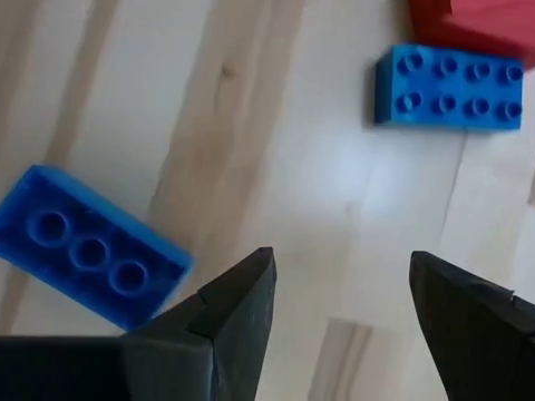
1. From the camera's point of view, which way should the gripper move to get away from the blue block at x=56, y=228, left or right?
right
2. If the blue block at x=56, y=228 were slid right in the camera's view with the gripper held still, would the two get closer?
yes
3. To get rid of the red block at x=514, y=28 with a single half-width crop, which side should I cut away, left or right?
right
